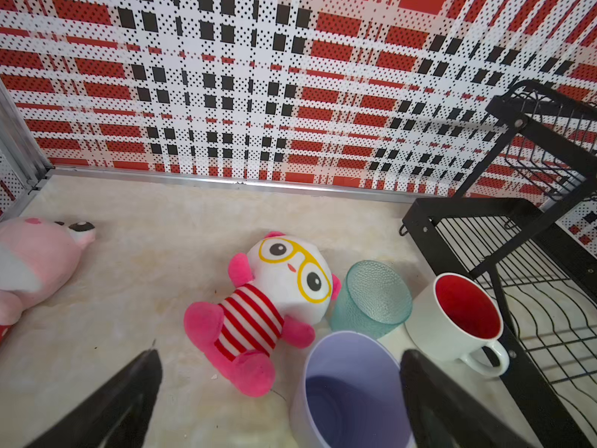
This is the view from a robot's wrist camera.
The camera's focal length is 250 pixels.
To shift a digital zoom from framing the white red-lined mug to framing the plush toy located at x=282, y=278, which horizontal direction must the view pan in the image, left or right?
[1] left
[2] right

1

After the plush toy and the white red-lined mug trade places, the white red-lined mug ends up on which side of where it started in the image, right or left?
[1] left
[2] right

1

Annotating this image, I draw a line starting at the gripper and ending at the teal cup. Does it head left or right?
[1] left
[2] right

2

